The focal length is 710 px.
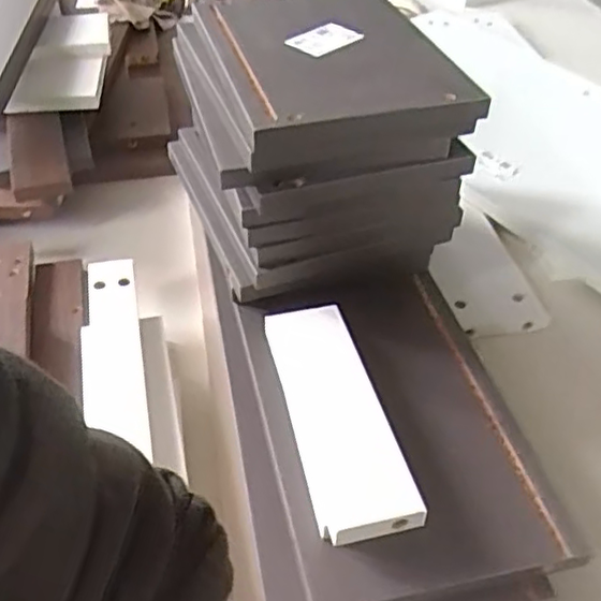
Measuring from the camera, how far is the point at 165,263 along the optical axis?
0.796 metres

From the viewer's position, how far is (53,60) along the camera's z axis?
93.4 centimetres

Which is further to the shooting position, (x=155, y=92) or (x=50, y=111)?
(x=155, y=92)

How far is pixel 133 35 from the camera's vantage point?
114.9cm

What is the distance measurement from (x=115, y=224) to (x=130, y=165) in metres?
0.103

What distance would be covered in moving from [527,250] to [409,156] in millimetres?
316

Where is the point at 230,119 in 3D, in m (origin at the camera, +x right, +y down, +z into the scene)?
(-0.055, -0.143, 0.555)

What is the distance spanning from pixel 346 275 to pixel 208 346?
150 mm

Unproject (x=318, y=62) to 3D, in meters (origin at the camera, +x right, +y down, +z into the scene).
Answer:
(0.015, -0.201, 0.596)

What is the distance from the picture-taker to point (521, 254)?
2.686ft

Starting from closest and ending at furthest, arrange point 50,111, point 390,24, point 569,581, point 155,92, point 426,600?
point 426,600, point 569,581, point 390,24, point 50,111, point 155,92

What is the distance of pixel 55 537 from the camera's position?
198mm

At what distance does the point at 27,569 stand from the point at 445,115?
449mm

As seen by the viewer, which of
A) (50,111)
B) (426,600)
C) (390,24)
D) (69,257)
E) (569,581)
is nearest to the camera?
(426,600)

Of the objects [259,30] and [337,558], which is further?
[259,30]

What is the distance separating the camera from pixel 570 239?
783mm

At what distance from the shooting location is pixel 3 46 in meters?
1.281

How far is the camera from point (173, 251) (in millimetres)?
807

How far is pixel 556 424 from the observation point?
60.4cm

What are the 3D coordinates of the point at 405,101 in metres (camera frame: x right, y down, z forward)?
(0.077, -0.147, 0.525)

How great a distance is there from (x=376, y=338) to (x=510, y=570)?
218mm

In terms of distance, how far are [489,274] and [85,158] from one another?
494 mm
